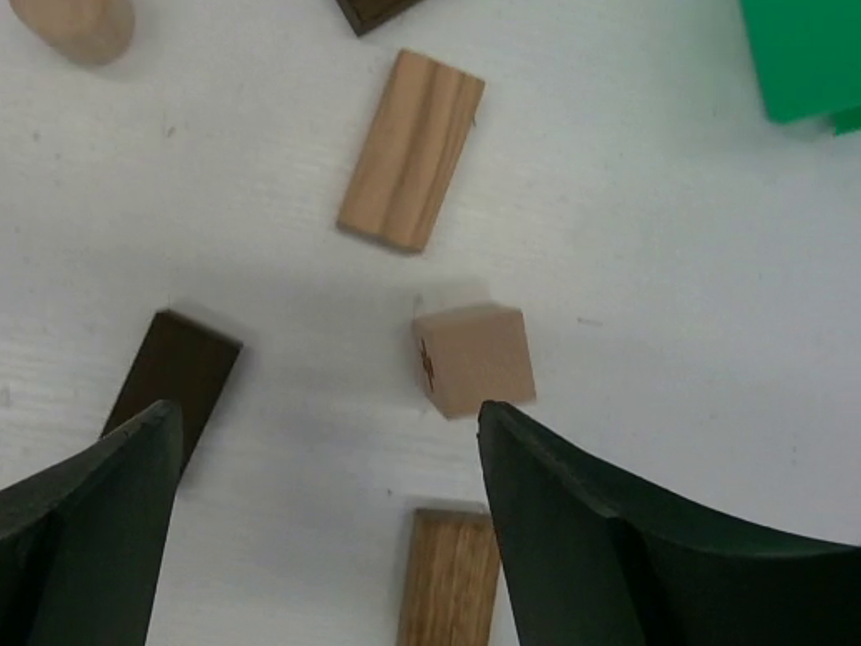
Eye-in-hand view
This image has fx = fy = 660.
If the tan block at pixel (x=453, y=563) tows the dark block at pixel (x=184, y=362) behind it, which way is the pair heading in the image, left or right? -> right
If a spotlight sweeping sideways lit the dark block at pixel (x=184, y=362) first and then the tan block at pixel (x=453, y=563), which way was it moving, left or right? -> right
